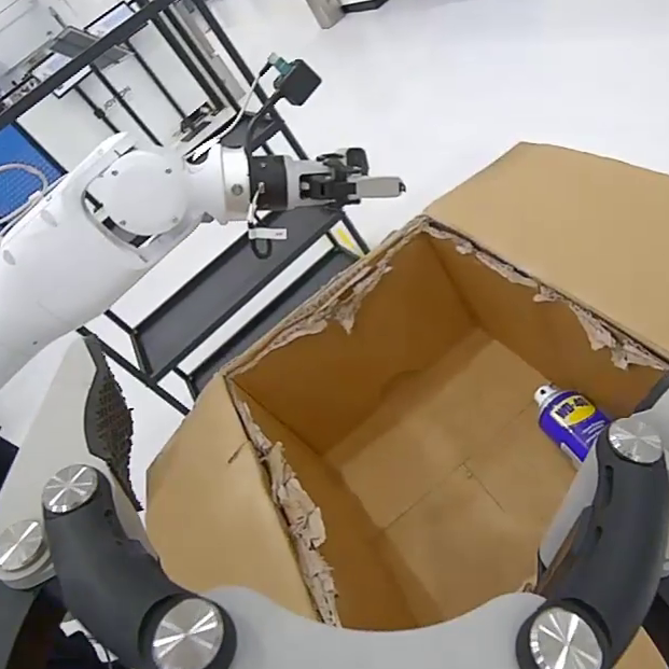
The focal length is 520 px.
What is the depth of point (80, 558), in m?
0.071
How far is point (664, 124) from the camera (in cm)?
170.5
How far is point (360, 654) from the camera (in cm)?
6.2
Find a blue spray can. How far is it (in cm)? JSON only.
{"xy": [570, 418], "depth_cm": 39.7}
